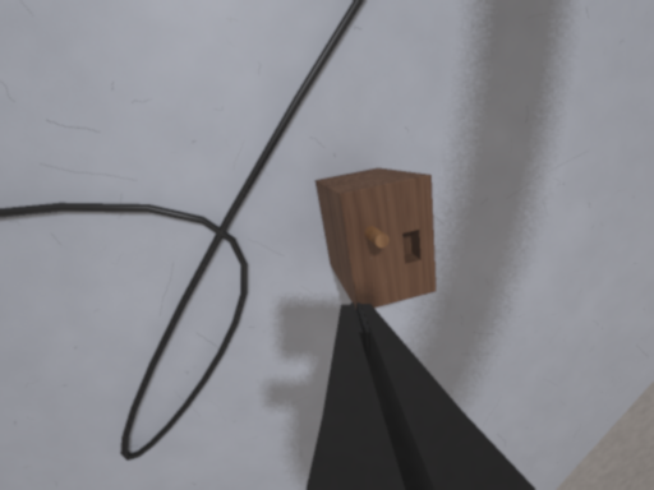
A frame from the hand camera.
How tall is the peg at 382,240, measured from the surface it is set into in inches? 0.6
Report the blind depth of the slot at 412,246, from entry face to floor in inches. 0.4
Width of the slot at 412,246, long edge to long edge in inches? 0.4
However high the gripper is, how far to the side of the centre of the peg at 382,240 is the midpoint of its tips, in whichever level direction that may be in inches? 1.2
